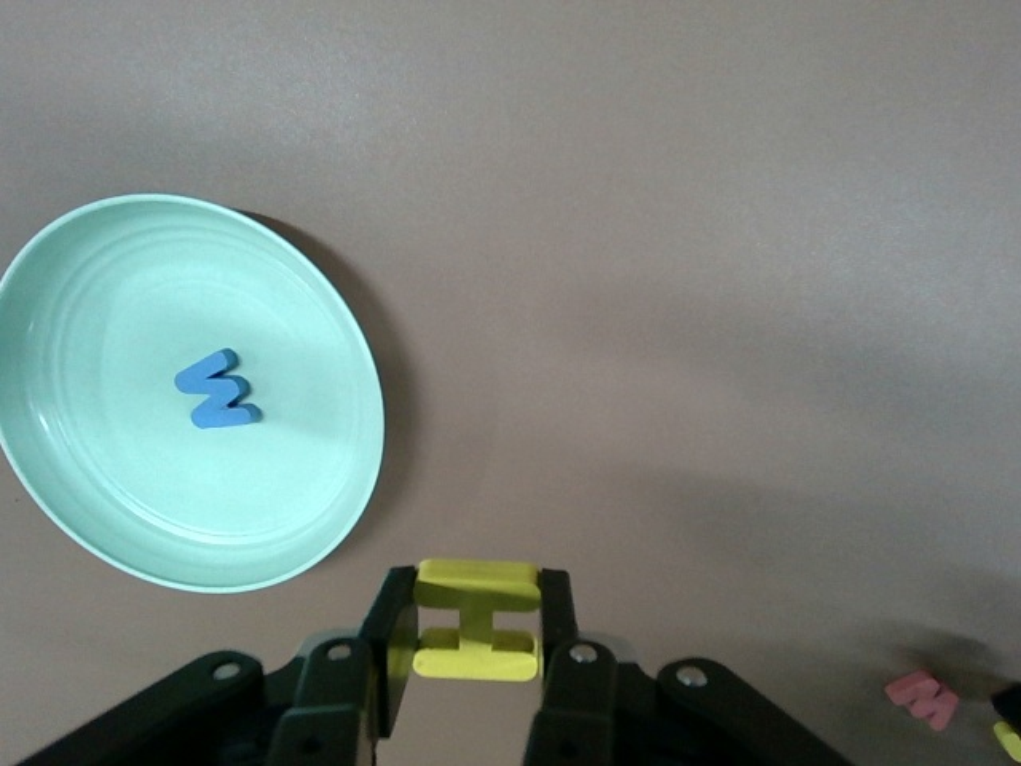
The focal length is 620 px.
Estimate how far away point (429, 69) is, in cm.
27.4
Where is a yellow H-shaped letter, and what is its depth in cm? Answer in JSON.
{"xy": [476, 581], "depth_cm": 14.3}
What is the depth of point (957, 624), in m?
0.328
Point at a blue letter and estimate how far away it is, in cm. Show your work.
Position in the image: (217, 391)
Edge pixels: (202, 359), (230, 427)
Size in the image = √((230 - 202)² + (427 - 359)²) = 74 px
Physical size ≈ 3.6 cm
Distance from the camera = focal length · physical size / size in the image = 620 · 3.6 / 74 = 30.2 cm
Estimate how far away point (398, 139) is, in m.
0.283
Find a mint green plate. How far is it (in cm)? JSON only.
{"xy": [327, 343], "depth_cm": 30.3}
